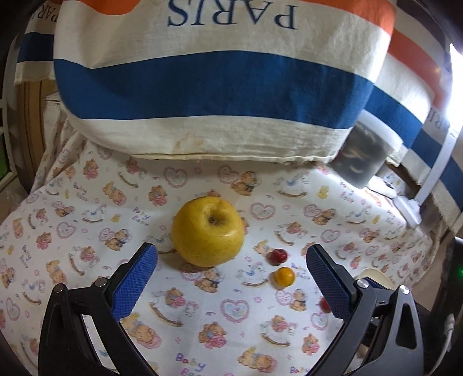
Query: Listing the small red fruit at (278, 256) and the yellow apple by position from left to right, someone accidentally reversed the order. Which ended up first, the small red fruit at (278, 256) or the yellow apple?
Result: The small red fruit
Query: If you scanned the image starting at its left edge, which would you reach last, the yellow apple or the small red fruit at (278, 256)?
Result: The small red fruit
